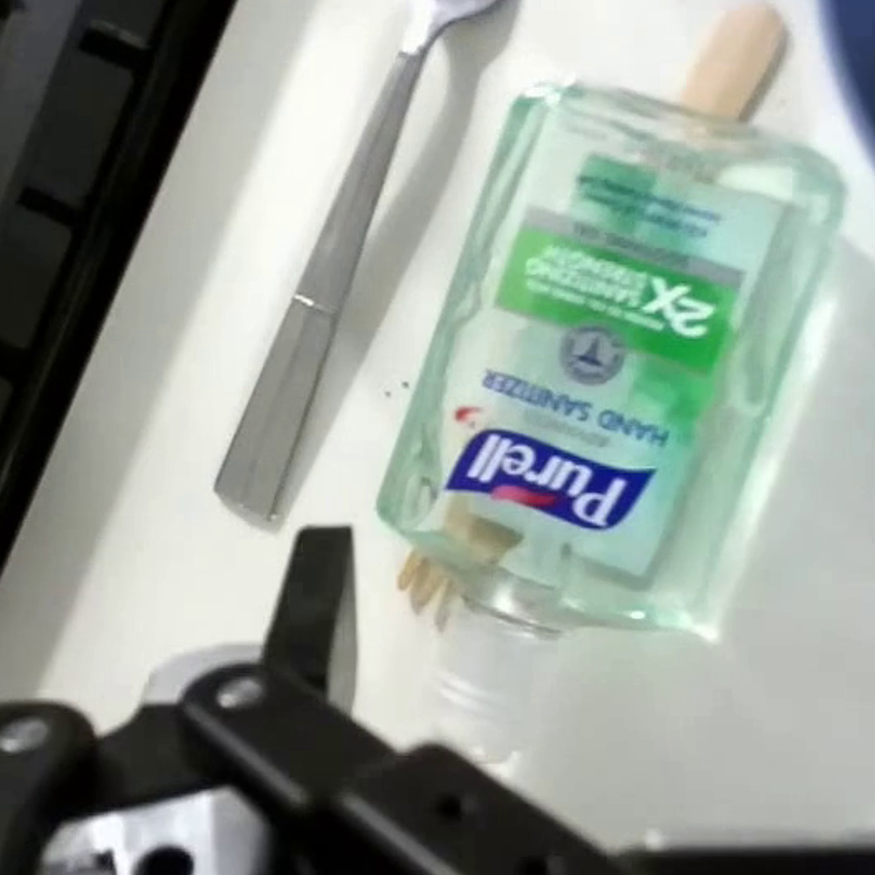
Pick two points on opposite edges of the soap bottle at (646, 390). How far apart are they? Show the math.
Actual size ≈ 7.2 cm
Opposite edges: (437, 322), (763, 428)
Apparent size = √((763 - 437)² + (428 - 322)²) = 343 px
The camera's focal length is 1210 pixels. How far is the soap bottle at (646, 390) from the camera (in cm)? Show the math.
Depth = focal length · actual size / apparent size = 1210 · 7.2 / 343 = 25.4 cm
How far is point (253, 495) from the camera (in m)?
0.315
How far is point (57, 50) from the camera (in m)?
0.300
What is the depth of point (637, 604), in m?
0.247
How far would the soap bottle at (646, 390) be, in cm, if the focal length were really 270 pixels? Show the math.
Depth = focal length · actual size / apparent size = 270 · 7.2 / 343 = 5.7 cm
